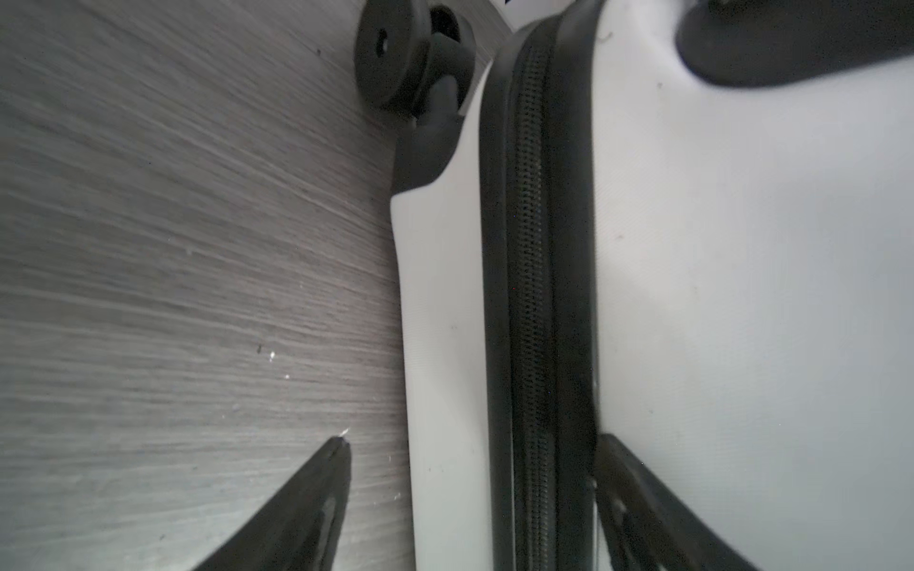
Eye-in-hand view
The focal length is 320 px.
[request] Along the approach vector, what's the offset from the TCP to the luggage? Use a full sentence.
[reply] The axial distance from the jaws to the luggage is 1.7 cm.
[request] In the left-right direction, how far is the luggage from the fingers? Use a full sentence.
[reply] The sideways correction needed to align the end effector with the luggage is 5.0 cm to the right.
[request] wrist view, fingers at the luggage, up or down? Use a full sentence.
[reply] In image space, the end effector points at the luggage after moving up.
